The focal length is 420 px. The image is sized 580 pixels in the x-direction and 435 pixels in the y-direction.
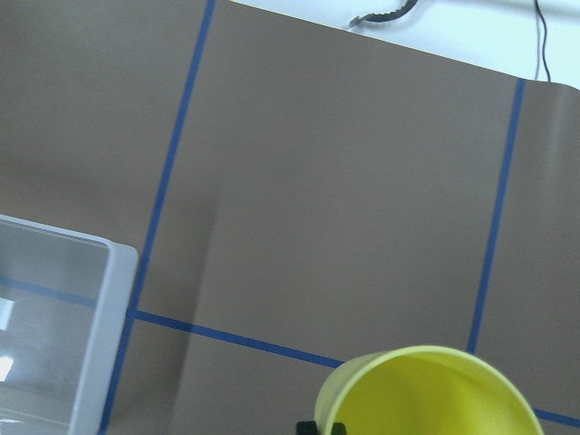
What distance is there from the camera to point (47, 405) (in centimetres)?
48.5

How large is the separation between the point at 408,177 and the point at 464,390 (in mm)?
348

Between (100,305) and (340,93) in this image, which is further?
(340,93)

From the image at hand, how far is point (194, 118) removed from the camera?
0.512 metres

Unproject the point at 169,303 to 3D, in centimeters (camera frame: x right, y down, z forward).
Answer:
(-14.3, 9.8, 49.6)

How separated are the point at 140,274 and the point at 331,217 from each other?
0.237 m

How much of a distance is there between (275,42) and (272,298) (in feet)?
1.032

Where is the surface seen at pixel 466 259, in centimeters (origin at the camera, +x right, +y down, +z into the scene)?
(21.3, 4.8, 51.0)

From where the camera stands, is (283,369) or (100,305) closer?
(100,305)

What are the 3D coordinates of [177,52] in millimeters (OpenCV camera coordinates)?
(-139, -206, 518)

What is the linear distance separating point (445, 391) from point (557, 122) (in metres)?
0.460

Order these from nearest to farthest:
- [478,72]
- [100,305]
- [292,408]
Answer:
1. [100,305]
2. [292,408]
3. [478,72]

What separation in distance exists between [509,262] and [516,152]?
0.136 meters

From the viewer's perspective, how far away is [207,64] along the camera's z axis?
518 millimetres

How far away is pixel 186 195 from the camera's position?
1.658 ft

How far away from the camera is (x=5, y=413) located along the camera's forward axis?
0.482m

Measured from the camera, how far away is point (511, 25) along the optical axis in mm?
591

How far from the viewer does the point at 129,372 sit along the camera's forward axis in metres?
0.490

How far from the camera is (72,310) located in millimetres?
493

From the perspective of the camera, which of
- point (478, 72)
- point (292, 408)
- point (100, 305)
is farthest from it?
point (478, 72)

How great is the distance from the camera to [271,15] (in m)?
0.525

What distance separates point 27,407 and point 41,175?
10.65 inches
